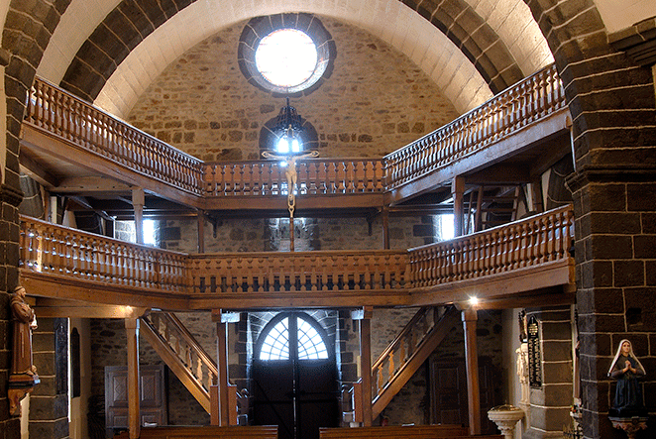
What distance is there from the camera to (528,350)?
16.2 metres

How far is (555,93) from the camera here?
39.7 feet

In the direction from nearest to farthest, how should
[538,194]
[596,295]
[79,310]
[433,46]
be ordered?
[596,295]
[79,310]
[538,194]
[433,46]

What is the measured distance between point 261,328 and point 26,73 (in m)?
10.1

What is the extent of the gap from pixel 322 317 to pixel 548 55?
26.8 ft

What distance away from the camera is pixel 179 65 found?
19.7m

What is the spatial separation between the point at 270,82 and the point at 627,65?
10.7 metres

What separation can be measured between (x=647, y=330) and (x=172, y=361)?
924 cm

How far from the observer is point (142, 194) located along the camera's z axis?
14.8 m

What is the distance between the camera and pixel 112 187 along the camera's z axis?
1479 centimetres

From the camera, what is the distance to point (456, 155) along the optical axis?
15203 millimetres

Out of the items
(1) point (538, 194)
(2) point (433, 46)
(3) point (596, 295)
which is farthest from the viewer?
(2) point (433, 46)

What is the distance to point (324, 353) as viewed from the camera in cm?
1970

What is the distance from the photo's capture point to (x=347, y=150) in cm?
1977

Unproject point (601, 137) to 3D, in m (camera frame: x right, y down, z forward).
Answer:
(3.32, -1.00, 10.40)

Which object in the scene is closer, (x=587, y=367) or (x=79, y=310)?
(x=587, y=367)

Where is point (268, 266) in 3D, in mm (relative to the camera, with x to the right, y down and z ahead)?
(-1129, 875, 15625)

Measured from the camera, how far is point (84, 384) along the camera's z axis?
17.6 meters

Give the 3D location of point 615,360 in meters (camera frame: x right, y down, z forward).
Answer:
(3.30, 1.62, 9.83)

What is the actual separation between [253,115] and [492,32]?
6.30 meters

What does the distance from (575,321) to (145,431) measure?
25.2 ft

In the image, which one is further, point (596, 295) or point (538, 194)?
point (538, 194)

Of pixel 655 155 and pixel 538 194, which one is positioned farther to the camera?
pixel 538 194
